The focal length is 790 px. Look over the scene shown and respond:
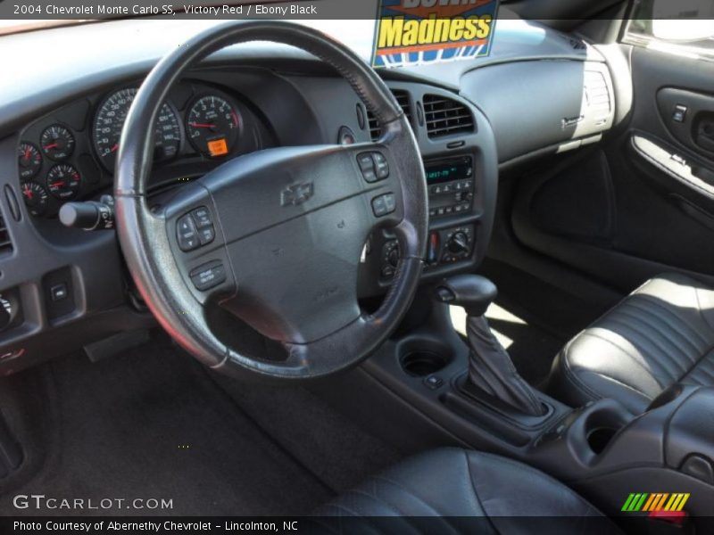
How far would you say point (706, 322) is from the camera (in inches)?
79.1

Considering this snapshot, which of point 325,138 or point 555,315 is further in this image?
point 555,315

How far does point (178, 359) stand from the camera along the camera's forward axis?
221 centimetres

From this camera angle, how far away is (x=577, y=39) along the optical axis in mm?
2574

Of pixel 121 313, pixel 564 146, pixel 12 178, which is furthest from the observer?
pixel 564 146

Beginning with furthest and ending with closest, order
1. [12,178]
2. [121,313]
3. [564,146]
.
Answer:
[564,146] → [121,313] → [12,178]

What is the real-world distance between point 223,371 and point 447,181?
3.06 ft

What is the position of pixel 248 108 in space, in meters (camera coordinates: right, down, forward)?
(-0.22, -0.33, 1.62)

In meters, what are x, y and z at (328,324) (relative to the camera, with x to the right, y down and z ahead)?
(-0.05, 0.10, 1.36)

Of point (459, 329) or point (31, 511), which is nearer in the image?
point (31, 511)

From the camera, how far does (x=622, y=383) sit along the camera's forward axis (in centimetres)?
176

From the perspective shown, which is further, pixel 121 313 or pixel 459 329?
pixel 459 329

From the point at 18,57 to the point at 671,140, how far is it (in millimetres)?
1911

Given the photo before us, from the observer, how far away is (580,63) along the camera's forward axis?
246cm

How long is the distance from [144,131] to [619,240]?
1.94 metres

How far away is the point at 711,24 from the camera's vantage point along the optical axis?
7.94 ft

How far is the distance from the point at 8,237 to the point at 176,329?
377 millimetres

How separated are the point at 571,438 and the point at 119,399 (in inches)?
47.3

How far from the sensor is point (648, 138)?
2.54 meters

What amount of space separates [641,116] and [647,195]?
256mm

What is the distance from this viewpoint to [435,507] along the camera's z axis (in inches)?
51.4

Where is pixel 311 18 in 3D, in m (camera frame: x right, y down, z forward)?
(-0.12, -0.64, 2.03)

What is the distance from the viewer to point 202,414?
214 cm
